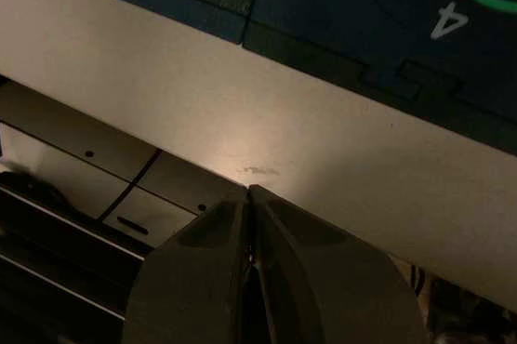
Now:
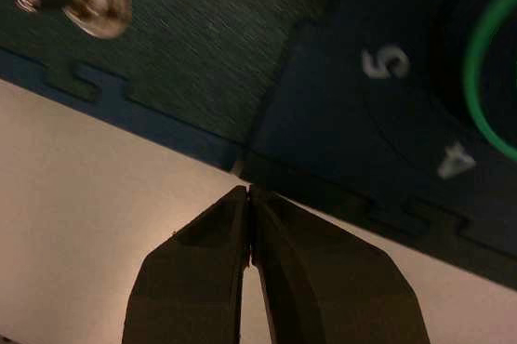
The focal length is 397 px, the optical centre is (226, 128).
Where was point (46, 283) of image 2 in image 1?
[118, 35]
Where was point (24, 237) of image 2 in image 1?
out of view
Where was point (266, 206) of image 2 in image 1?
on the gripper
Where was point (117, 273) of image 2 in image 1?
hidden
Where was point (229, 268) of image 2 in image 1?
on the gripper
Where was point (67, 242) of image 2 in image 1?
out of view
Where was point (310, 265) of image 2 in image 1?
on the gripper
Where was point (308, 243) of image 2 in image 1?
on the gripper
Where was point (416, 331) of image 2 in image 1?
on the gripper
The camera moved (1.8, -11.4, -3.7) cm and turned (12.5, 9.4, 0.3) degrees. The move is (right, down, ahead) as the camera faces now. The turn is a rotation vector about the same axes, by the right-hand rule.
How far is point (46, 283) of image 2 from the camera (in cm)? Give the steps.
Same point in image 1: (118, 35)
Lens distortion: small
Corrected for the turn = (118, 35) rotated by (-12.5, -9.4, -0.3) degrees = (48, 121)
Disparity in y = 121 - 283 = -162 px
Pixels from centre = 121 - 128 = -7 px
Depth = (focal length × move down - pixels from centre × move ahead) / disparity = (397 × (-11.4) - (-7) × (-3.7)) / (-162) = (-4525.8 - 25.9) / (-162) = -4551.7 / (-162) = 28.1 cm
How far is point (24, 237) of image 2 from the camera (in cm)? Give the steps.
Same point in image 1: out of view, so can't triangulate
Estimated depth ≈ 26.6 cm
